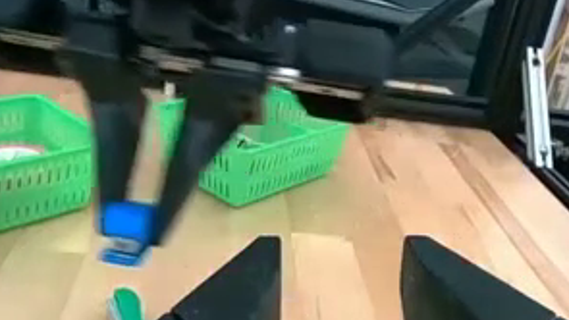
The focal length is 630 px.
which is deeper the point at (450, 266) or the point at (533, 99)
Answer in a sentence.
Between the point at (450, 266) and the point at (533, 99), the more distant from the lens is the point at (533, 99).
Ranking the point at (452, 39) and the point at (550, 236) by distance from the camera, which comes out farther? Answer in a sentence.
Of the point at (452, 39) and the point at (550, 236), the more remote from the camera is the point at (452, 39).
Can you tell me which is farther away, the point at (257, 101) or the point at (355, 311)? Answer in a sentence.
When the point at (257, 101) and the point at (355, 311) are compared by camera distance, the farther is the point at (355, 311).
